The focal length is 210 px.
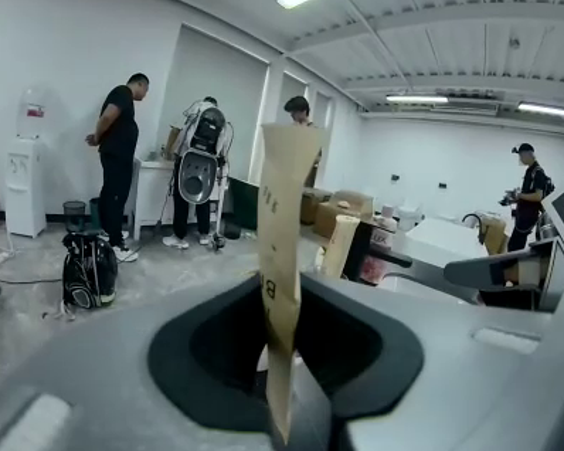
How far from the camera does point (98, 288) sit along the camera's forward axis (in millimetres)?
1020

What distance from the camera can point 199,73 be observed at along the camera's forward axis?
2.184 metres

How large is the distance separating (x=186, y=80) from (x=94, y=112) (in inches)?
46.58

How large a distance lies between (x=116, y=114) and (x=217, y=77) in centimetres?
169.4

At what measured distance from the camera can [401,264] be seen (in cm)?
46.6

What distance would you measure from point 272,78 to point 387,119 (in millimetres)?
3175

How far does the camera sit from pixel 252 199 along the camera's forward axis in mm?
2729

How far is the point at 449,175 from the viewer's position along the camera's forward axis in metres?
3.771

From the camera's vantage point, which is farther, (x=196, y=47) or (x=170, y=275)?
(x=196, y=47)

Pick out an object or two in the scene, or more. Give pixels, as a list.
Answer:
- tan cardboard pack (282,251)

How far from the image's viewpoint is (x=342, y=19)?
181.5 centimetres

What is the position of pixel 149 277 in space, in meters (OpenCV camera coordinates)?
(-1.009, 0.442, 1.537)

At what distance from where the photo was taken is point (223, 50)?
2.253m

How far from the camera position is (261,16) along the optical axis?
1964 millimetres

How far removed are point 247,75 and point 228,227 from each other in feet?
7.487

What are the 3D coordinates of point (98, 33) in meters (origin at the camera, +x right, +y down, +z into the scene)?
(-1.933, -1.823, 1.172)

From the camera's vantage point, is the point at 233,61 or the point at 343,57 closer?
the point at 233,61

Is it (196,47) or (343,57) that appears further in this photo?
(343,57)
